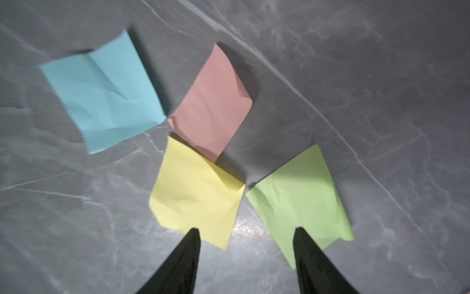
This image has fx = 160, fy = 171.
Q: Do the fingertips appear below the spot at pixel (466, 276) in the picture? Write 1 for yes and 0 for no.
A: 0.
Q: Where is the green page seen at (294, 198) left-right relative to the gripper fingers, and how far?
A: Estimate: 1.8 inches to the right.
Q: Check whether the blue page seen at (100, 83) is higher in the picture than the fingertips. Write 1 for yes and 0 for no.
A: 1.
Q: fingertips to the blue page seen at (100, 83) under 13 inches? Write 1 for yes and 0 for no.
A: 1
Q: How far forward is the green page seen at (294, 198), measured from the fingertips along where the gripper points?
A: It's 1.8 inches.
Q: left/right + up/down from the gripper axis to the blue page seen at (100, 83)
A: Move the gripper 5.0 inches to the left and 2.7 inches up.
